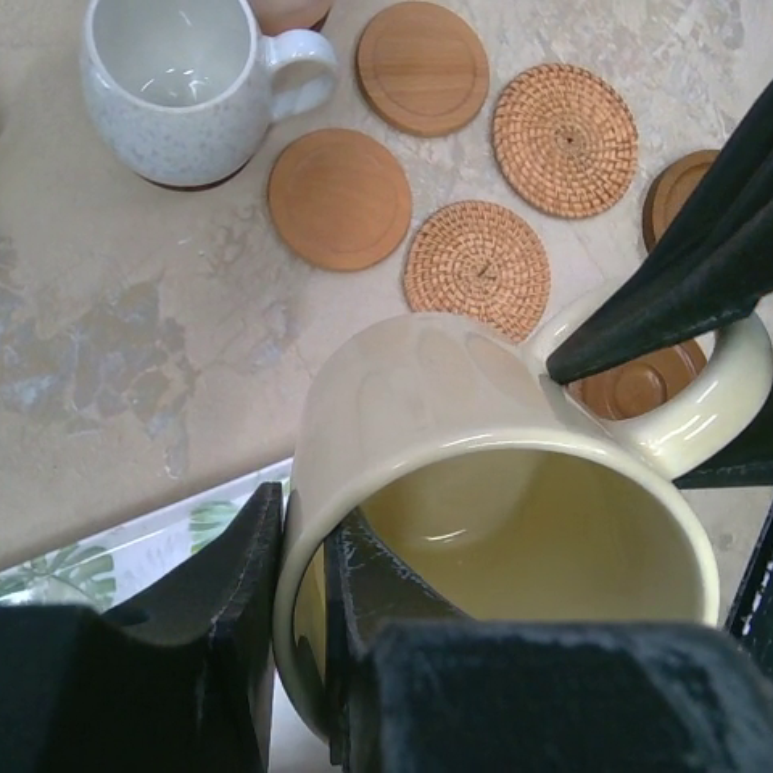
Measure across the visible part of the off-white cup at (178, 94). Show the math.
Actual size ≈ 12.7 cm
Edge pixels: (84, 94), (330, 94)
Size in the image = 330 − 84 = 246 px
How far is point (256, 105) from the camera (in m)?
0.311
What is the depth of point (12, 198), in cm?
35.4
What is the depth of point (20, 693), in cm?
3.1
